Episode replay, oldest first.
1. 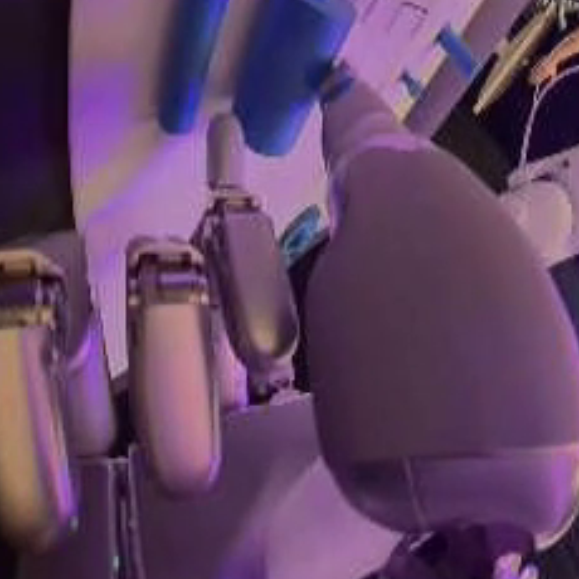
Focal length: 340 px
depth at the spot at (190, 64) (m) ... 0.09
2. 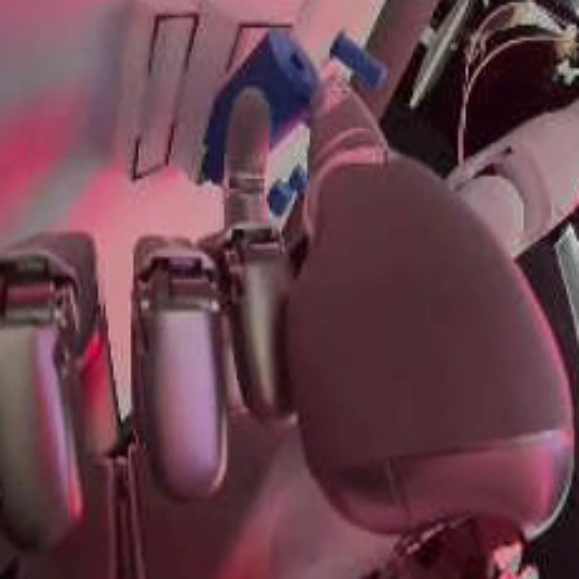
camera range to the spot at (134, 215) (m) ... 0.15
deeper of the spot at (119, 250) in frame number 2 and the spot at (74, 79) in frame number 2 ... spot at (119, 250) in frame number 2
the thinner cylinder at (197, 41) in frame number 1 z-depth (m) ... 0.08
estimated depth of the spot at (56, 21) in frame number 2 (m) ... 0.07
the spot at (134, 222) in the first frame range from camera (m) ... 0.16
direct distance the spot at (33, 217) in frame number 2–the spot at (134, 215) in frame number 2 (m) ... 0.06
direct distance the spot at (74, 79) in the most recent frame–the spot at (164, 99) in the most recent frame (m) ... 0.03
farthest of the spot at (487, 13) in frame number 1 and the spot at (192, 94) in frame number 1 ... spot at (487, 13) in frame number 1
